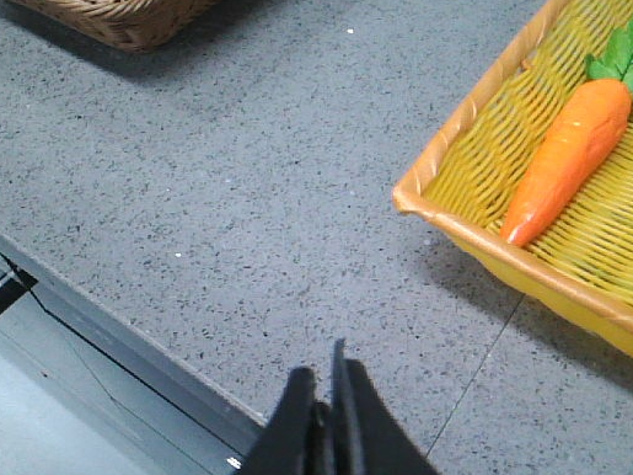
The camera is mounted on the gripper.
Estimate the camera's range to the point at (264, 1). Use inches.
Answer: 20.2in or so.
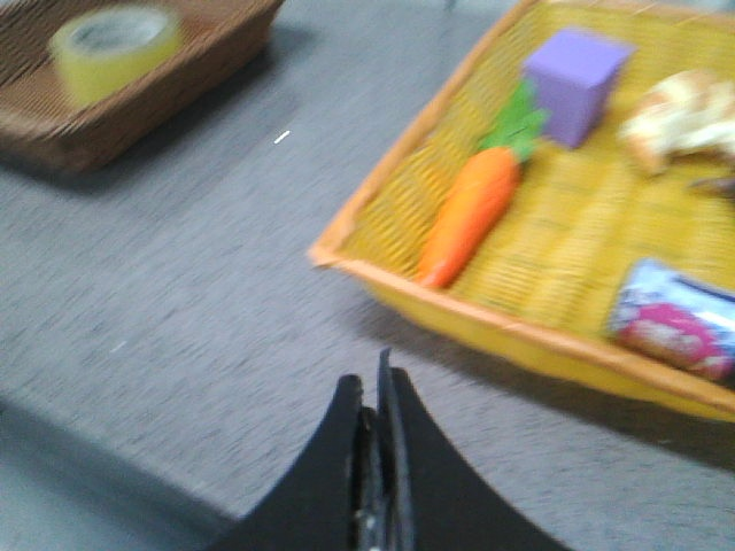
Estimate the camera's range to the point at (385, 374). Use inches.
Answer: 4.5in or so.
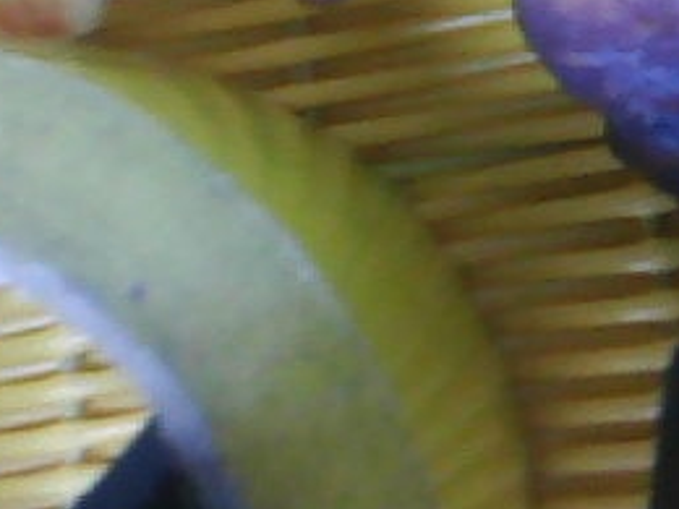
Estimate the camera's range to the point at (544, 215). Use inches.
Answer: 5.7in or so.
